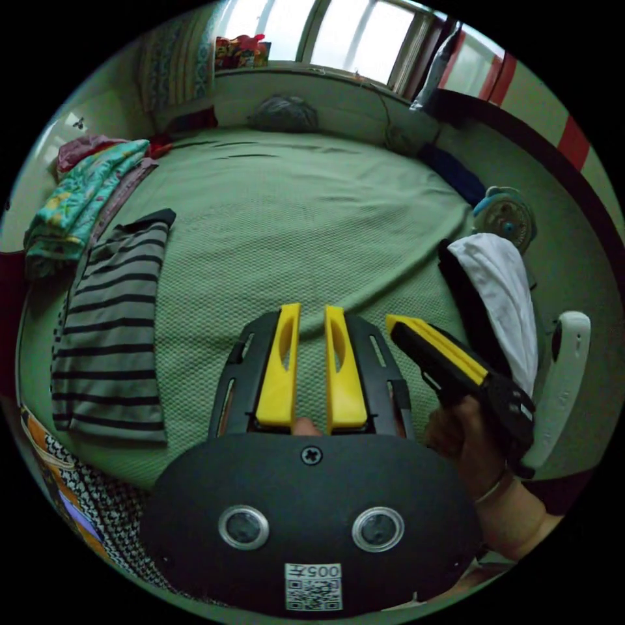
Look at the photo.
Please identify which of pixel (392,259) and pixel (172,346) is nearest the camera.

The nearer one is pixel (172,346).

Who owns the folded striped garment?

I can't tell from the photo.

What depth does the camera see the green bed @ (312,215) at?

It's roughly 43.1 cm from the lens.

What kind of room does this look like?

A bedroom

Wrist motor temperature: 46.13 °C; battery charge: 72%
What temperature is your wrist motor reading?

46.13 °C

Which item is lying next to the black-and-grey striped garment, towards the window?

A folded teal patterned cloth is next to the striped garment.

